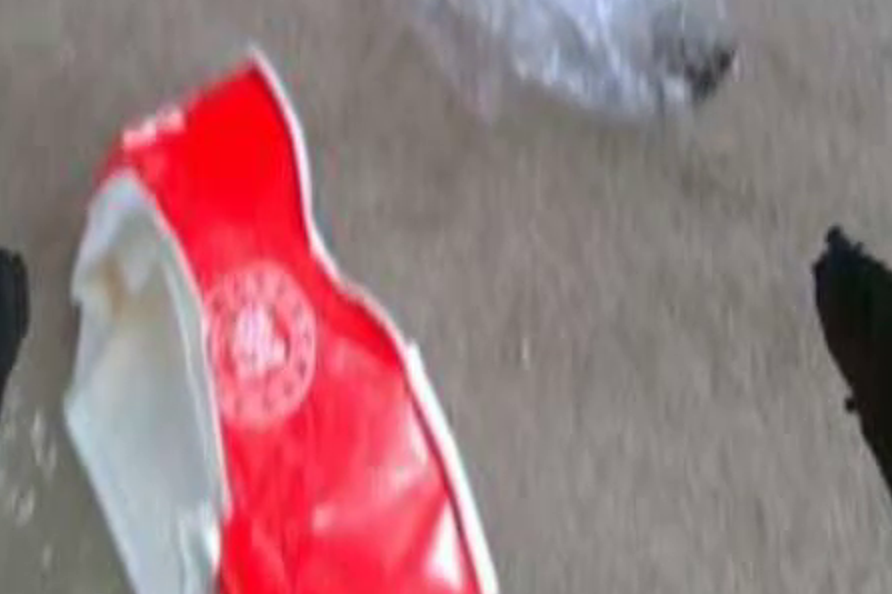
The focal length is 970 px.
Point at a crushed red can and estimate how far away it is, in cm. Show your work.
Location: (259, 427)
Opposite edges: (78, 453), (395, 326)
Apparent span = √((395 - 78)² + (453 - 326)²) = 341 px
True span ≈ 10.5 cm
Depth = focal length · true span / apparent span = 970 · 10.5 / 341 = 29.9 cm
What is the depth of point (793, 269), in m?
0.390
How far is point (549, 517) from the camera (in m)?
0.336
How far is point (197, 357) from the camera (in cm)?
26.1
